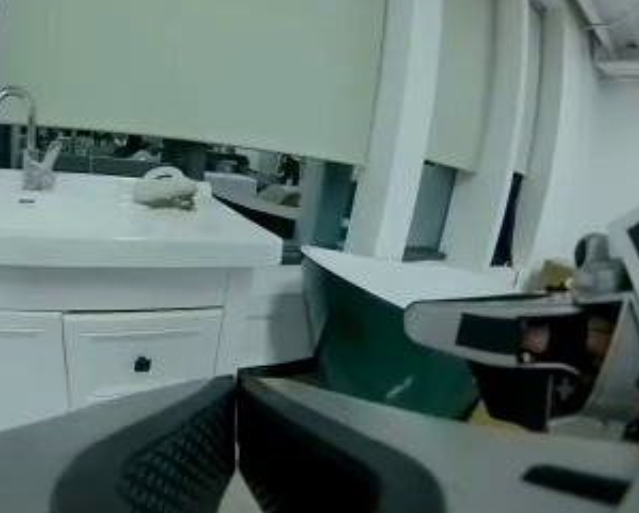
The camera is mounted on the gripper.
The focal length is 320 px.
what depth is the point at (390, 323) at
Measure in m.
0.84 m
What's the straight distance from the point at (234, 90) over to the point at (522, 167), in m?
2.51 m
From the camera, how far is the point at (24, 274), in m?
0.37 m
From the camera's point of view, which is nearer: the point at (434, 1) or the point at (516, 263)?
the point at (434, 1)
